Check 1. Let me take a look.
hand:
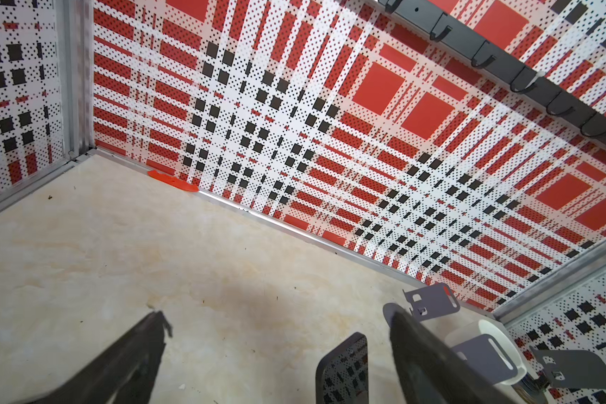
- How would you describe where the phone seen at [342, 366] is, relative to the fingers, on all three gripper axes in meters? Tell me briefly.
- It's 0.057 metres right, 0.131 metres down and 0.058 metres forward.
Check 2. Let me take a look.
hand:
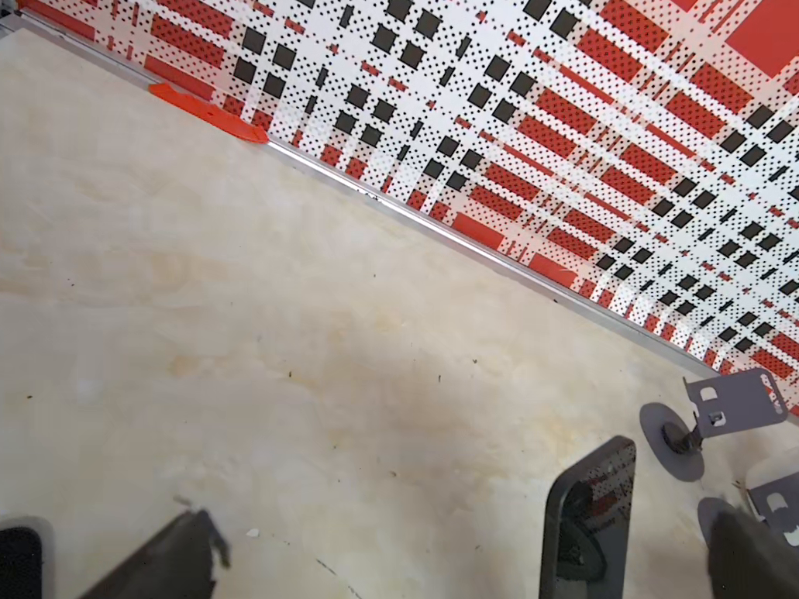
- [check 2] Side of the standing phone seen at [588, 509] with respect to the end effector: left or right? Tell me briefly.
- Right.
